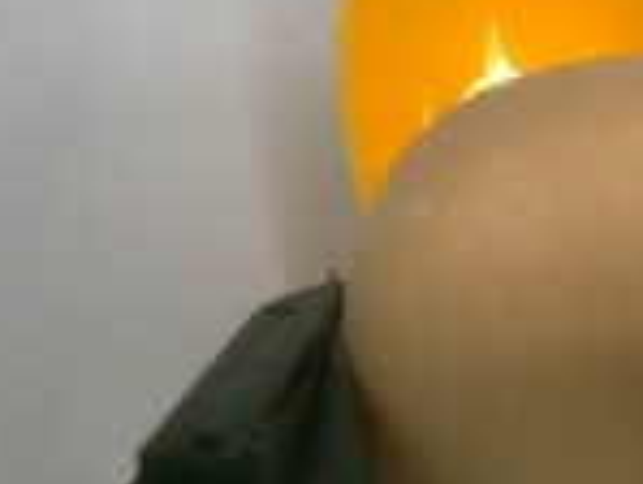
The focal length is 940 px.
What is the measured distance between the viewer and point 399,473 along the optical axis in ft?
0.27

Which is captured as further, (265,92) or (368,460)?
(265,92)

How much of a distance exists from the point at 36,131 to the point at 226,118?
1.45 inches

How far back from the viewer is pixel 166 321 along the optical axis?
20.0 cm

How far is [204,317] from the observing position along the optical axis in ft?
0.66

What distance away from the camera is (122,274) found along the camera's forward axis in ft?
0.66

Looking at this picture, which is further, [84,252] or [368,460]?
[84,252]

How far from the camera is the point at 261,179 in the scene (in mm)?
203

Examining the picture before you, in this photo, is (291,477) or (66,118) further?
(66,118)

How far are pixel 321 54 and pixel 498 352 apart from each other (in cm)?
14.2

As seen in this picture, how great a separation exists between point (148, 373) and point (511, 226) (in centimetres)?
13.8

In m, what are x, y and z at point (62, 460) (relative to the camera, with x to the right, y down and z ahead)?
(-0.049, 0.043, 0.198)

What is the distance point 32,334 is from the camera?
0.20 meters

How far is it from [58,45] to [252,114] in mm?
41

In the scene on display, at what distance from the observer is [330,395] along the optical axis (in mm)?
84

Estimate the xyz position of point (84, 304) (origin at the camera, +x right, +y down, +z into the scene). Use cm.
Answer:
(-4.5, 1.3, 20.2)

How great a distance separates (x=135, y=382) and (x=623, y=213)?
0.476 ft

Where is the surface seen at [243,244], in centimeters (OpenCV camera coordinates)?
(-1.5, 0.1, 20.1)

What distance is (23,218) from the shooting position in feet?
0.67

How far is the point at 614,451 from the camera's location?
0.239ft
